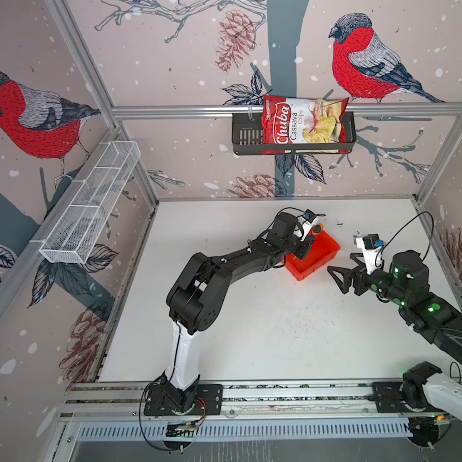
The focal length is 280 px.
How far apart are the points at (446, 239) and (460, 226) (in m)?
0.085
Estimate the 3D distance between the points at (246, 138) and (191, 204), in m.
0.442
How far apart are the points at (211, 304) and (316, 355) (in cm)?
46.4
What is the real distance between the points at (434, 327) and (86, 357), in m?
0.938
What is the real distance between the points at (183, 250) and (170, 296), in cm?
53.6
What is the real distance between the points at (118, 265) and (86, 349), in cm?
28.8
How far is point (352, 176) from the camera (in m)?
1.204
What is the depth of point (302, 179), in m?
1.205
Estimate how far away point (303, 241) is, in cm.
85.5
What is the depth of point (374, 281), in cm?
66.1
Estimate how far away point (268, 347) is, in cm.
85.5
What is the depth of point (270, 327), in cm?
88.0
